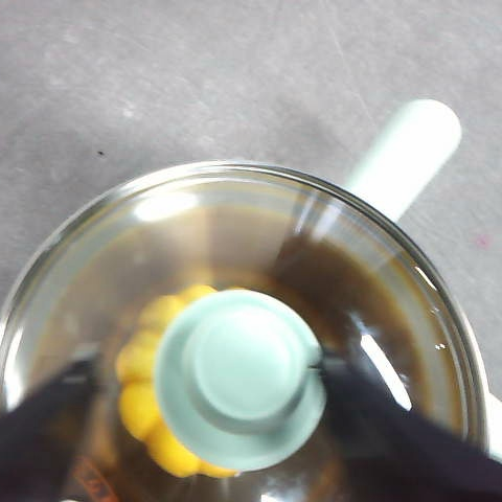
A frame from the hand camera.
Question: Is the separation between the knob seen at <242, 377> and the tool tip below 0.9 inches?
Answer: Yes.

Question: How far is the fingertip position from the pumpkin seen at <139, 403> (inches)?
Answer: 1.8

